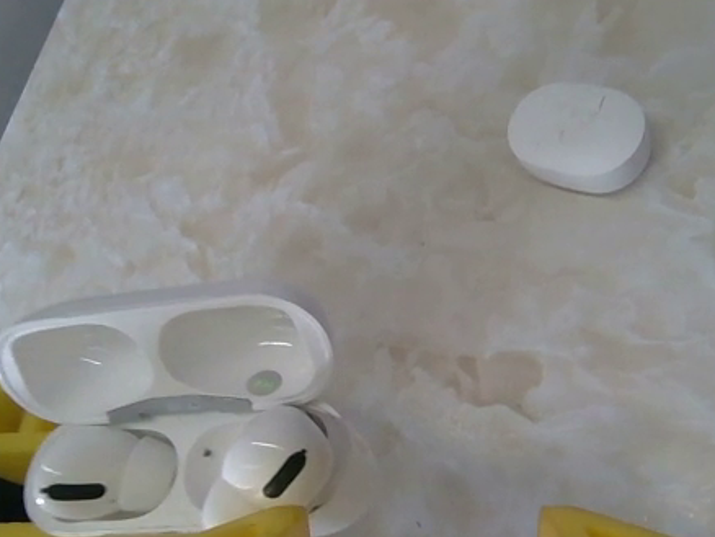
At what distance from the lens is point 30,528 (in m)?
0.125

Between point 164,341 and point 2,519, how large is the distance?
90 mm

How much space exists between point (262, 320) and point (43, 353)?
4.0 centimetres

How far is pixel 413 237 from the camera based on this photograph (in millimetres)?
318

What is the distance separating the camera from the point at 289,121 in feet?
1.297

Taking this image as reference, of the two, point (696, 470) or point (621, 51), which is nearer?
point (696, 470)

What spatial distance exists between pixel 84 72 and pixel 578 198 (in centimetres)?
44.1

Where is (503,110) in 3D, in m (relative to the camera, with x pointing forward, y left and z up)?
(0.312, -0.072, 0.077)

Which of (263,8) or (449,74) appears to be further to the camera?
(263,8)

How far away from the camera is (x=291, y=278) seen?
35.4 cm

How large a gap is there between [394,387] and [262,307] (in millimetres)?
204

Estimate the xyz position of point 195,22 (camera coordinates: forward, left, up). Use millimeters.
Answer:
(487, 117, 179)

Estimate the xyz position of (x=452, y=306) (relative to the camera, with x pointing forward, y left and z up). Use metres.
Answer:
(0.293, -0.044, -0.017)

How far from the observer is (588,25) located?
30.1 cm

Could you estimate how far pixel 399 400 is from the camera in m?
0.293

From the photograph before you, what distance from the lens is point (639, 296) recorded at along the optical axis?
247 millimetres

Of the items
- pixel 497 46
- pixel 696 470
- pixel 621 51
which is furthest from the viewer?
pixel 497 46

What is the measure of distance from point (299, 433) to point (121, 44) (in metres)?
0.509

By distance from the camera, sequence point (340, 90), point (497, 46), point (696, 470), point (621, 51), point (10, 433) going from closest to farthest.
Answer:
1. point (10, 433)
2. point (696, 470)
3. point (621, 51)
4. point (497, 46)
5. point (340, 90)

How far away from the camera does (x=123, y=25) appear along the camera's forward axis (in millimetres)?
541

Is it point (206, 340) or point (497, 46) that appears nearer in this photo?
point (206, 340)

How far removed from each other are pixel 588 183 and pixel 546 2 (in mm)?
114

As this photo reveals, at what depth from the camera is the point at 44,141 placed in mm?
551
